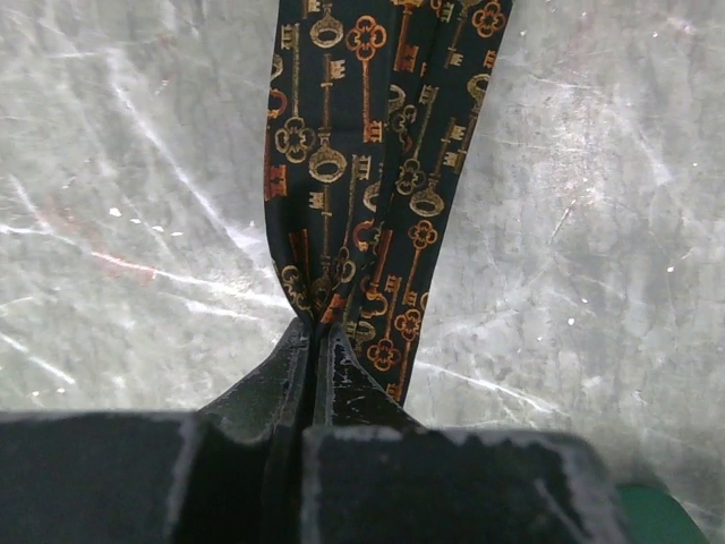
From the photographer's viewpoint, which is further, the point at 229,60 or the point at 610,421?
the point at 610,421

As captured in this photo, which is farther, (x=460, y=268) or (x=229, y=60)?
(x=460, y=268)

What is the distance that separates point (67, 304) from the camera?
9.23 inches

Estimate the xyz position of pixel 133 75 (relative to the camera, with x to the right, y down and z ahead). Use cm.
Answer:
(-9.3, -7.9, 19.3)

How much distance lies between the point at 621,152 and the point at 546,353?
3.62 inches

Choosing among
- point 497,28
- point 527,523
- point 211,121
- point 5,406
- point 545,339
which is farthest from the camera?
point 5,406

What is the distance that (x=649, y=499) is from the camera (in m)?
0.240

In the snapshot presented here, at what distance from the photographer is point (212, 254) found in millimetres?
220

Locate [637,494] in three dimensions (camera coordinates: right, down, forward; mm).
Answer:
(135, 110, 244)

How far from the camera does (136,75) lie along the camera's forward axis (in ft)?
0.633

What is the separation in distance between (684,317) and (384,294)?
13.3cm

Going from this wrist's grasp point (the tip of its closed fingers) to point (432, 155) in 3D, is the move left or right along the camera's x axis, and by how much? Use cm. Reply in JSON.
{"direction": "right", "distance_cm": 3.9}

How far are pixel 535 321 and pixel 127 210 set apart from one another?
189 millimetres

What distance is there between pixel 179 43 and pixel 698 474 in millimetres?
311

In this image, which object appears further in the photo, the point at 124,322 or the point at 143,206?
the point at 124,322

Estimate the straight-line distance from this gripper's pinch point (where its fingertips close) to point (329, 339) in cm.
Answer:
2.6

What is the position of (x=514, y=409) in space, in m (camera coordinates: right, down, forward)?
(0.074, 0.067, 0.240)

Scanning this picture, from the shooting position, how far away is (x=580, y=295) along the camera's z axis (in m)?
0.216

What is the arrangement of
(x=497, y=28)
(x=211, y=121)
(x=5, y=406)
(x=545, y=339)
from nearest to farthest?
(x=497, y=28) < (x=211, y=121) < (x=545, y=339) < (x=5, y=406)

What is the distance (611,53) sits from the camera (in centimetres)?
18.0

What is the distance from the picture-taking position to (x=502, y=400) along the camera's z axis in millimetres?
239

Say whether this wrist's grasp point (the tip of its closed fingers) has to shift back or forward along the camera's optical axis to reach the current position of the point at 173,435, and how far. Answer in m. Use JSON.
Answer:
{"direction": "back", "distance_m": 0.116}

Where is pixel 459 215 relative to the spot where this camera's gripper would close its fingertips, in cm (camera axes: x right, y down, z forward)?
(5.3, -4.2, 5.8)

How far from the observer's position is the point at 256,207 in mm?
210

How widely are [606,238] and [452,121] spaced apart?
3.24 inches

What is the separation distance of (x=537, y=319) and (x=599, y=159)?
0.072 metres

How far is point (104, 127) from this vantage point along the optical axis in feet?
0.660
